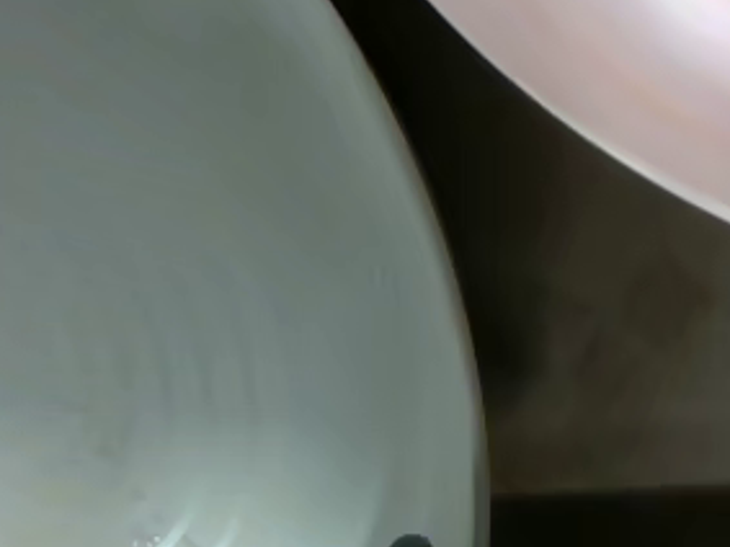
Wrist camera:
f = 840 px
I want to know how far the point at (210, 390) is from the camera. It's 13.7 centimetres away.
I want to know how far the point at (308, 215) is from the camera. It's 12.1 centimetres away.
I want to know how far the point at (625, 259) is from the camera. It's 10.8 centimetres away.
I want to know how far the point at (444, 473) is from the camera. It's 12.4 centimetres away.
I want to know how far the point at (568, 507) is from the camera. It's 12.6 centimetres away.
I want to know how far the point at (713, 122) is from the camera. It's 8.0 centimetres away.
